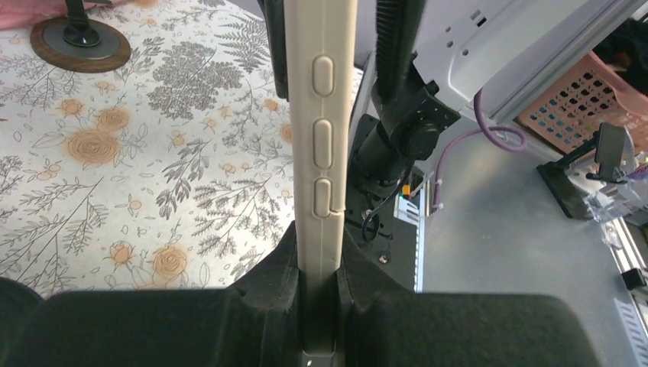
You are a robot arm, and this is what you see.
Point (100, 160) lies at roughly 31.1 cm from the camera.
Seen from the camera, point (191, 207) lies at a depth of 32.0 cm.
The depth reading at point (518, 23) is 26.7 cm.
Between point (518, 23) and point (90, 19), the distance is 47.0 cm.
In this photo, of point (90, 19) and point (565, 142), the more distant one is point (565, 142).
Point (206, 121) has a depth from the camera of 38.8 cm.
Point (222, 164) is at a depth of 36.2 cm.
